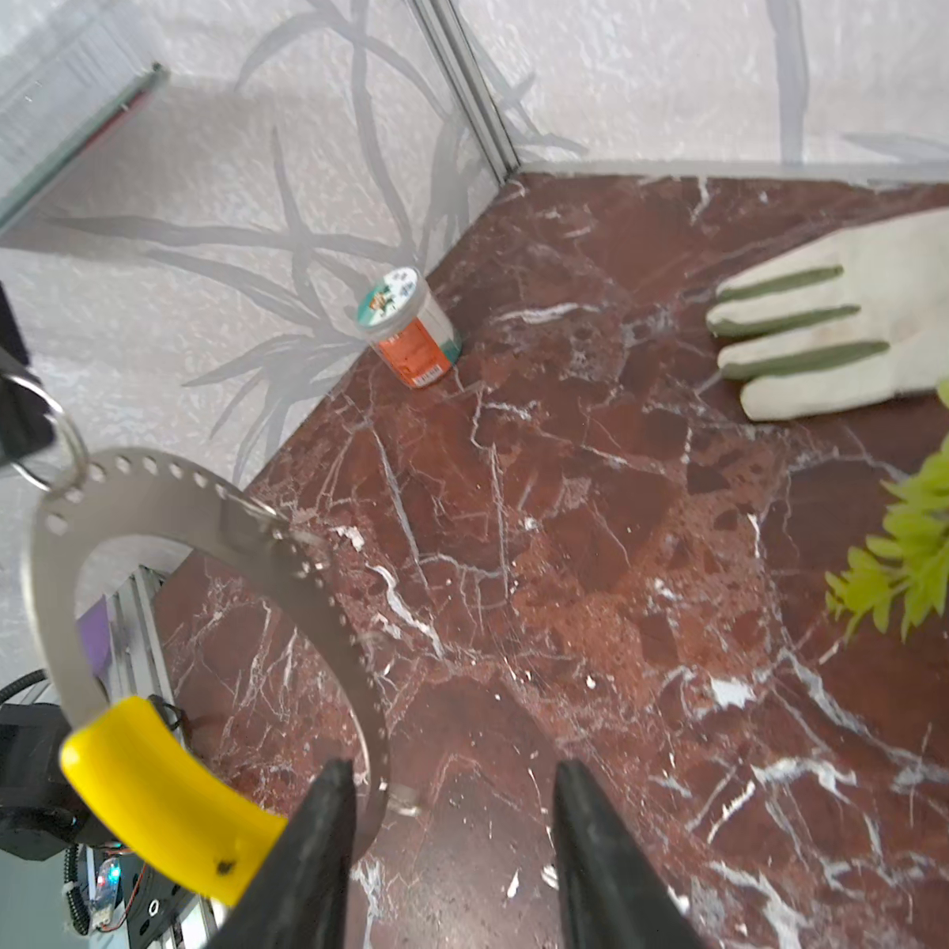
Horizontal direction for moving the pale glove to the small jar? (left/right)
Left
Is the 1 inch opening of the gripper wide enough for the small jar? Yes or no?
No
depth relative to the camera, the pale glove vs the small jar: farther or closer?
Closer
